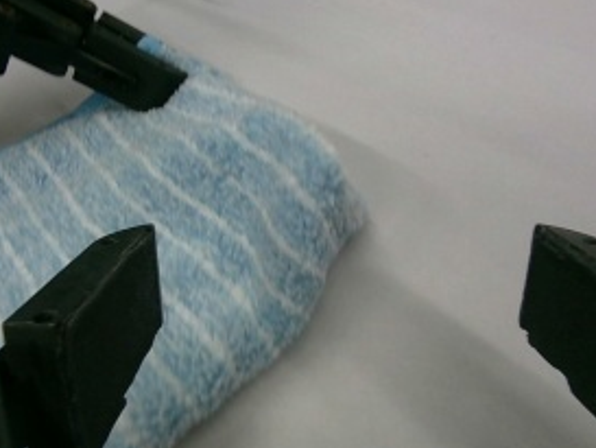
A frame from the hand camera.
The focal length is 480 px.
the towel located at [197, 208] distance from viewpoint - 16.1 centimeters.
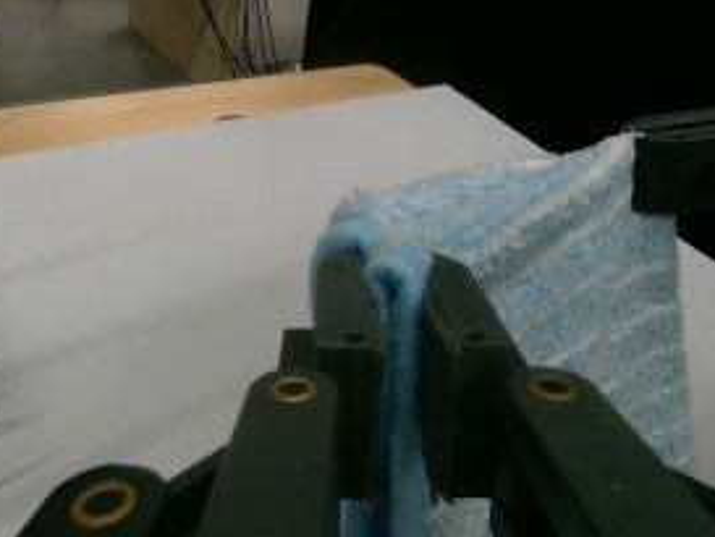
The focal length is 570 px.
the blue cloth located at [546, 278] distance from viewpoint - 14.7 centimeters.
